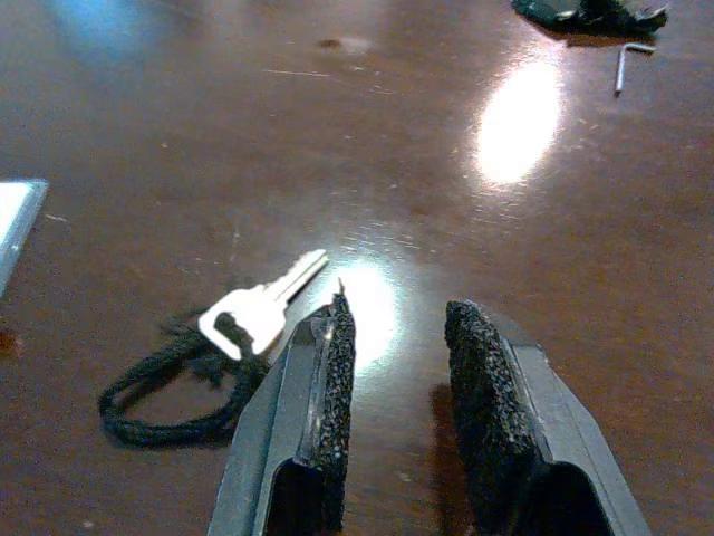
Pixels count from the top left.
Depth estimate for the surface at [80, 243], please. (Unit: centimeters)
It's roughly 16.3 cm from the lens.
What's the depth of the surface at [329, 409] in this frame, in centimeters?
Somewhere near 7.4 cm.
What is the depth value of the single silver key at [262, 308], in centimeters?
14.7 cm from the camera.
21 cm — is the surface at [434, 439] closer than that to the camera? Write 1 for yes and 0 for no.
1
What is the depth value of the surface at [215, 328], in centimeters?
About 14.1 cm.
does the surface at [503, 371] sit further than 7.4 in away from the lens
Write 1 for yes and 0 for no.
0
